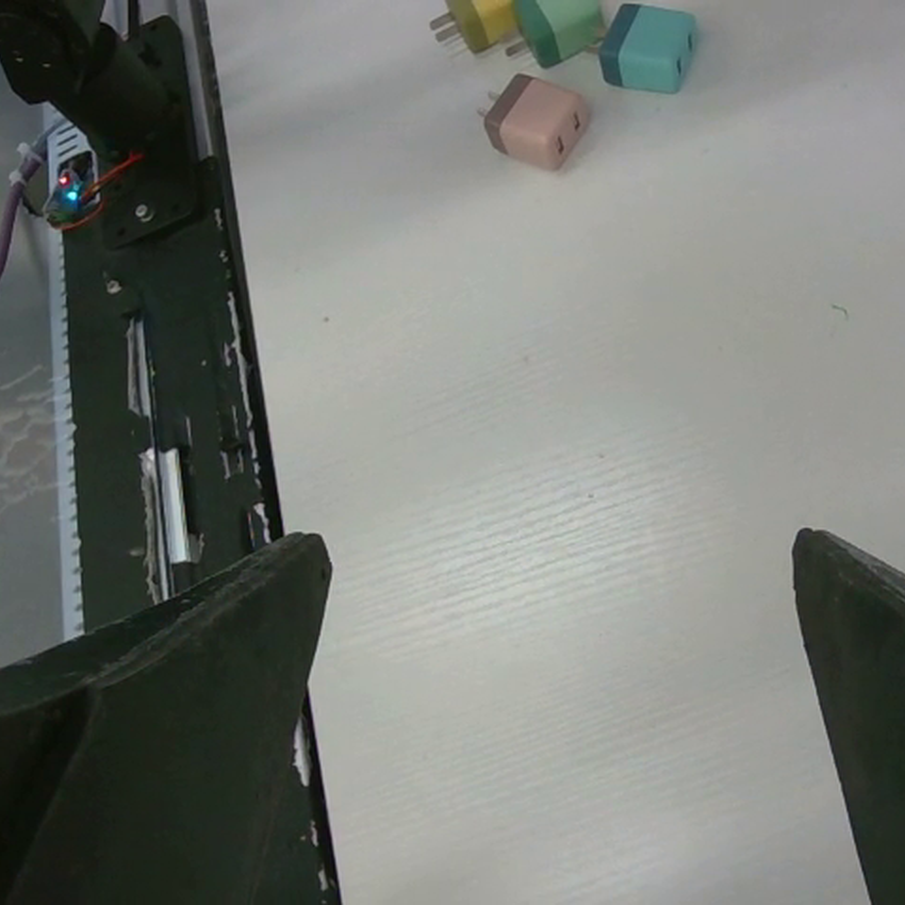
[request] Is the teal plug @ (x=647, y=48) more or less of a hazard to an arm working on the right side of the view than to one on the left?
[reply] more
[request] Could a small leftward step, from the camera's view, help line the gripper up with the teal plug?
[reply] no
